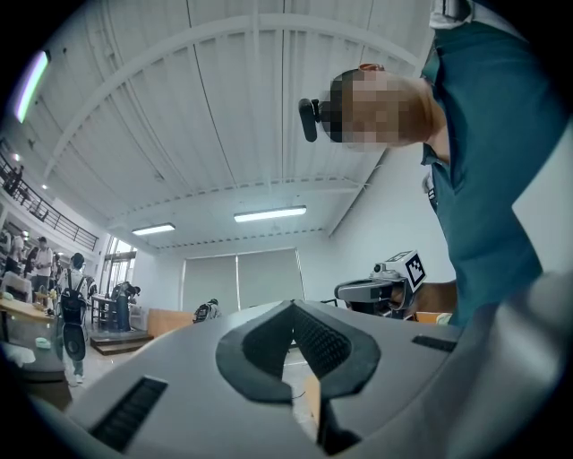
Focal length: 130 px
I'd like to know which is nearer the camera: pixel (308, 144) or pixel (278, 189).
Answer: pixel (308, 144)
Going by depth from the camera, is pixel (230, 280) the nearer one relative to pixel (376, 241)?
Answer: no
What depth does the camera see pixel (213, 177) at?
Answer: 172 centimeters
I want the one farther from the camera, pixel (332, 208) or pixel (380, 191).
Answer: pixel (332, 208)
